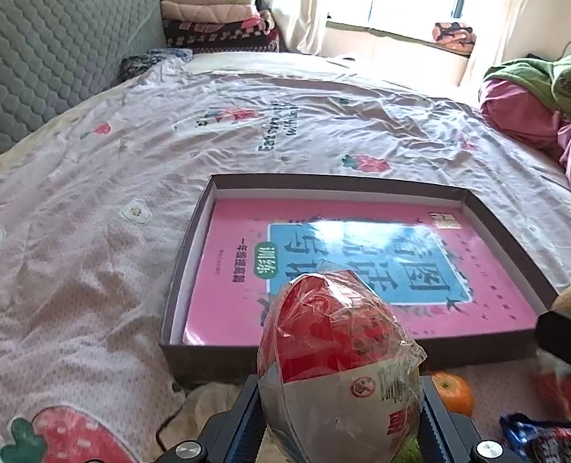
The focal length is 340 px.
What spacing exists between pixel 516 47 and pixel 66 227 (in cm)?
331.3

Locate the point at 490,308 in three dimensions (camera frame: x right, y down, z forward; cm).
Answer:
(17.1, 6.0, 24.5)

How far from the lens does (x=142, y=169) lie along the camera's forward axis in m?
0.412

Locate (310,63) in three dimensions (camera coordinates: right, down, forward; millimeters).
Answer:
(76, -721, 1337)

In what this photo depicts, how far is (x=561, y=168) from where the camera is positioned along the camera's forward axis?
0.681 meters

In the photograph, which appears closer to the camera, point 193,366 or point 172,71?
point 193,366

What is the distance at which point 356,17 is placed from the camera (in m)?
2.846

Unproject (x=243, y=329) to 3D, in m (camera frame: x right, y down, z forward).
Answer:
(-0.030, 0.065, 0.225)

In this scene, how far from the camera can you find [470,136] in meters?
0.651

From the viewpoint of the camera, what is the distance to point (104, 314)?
0.238 m

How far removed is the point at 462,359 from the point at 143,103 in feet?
2.374

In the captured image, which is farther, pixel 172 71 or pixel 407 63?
pixel 407 63

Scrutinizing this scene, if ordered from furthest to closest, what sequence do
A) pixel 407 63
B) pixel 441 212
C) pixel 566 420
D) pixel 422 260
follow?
pixel 407 63
pixel 441 212
pixel 422 260
pixel 566 420

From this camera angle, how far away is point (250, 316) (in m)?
0.236

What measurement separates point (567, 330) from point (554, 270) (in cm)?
28.2

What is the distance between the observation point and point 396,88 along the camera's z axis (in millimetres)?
1067

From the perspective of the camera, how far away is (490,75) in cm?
91.3

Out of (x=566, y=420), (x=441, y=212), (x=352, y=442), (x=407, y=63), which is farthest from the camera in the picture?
(x=407, y=63)

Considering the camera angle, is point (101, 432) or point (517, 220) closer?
point (101, 432)

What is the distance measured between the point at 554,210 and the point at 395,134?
12.47 inches

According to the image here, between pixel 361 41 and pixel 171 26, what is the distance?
63.26 inches

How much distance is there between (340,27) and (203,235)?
277.2 centimetres

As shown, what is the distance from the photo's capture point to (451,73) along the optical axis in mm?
2586
